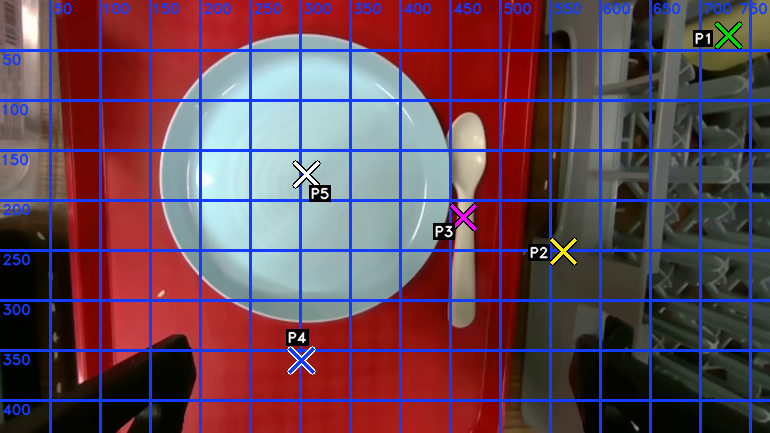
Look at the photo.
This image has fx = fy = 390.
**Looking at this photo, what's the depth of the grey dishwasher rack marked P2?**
Approximately 27.6 cm.

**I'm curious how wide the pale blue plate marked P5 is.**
Approximately 18.7 cm.

